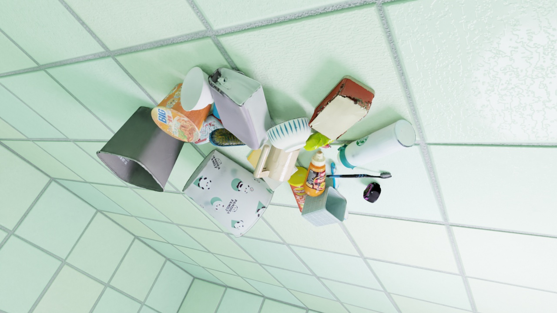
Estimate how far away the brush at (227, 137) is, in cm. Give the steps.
Edge pixels: (211, 143), (243, 142)
Actual size parallel to the image plane ≈ 9.3 cm
Size in the image = √((243 − 211)² + (143 − 142)²) = 32 px
Focal length ≈ 400 px
Depth = focal length × actual size / size in the image = 400 × 9.3 / 32 = 116.3 cm
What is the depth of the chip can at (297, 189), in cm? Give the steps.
Edge pixels: (302, 167), (300, 211)
Actual size parallel to the image plane ≈ 15.1 cm
Size in the image = √((302 − 300)² + (211 − 167)²) = 44 px
Depth = focal length × actual size / size in the image = 400 × 15.1 / 44 = 137.3 cm
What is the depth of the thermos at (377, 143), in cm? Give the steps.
Edge pixels: (338, 158), (414, 130)
Actual size parallel to the image plane ≈ 20.4 cm
Size in the image = √((414 − 338)² + (158 − 130)²) = 81 px
Depth = focal length × actual size / size in the image = 400 × 20.4 / 81 = 100.7 cm
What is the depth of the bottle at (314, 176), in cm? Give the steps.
Edge pixels: (318, 150), (316, 196)
Actual size parallel to the image plane ≈ 13.8 cm
Size in the image = √((318 − 316)² + (196 − 150)²) = 46 px
Depth = focal length × actual size / size in the image = 400 × 13.8 / 46 = 120.0 cm
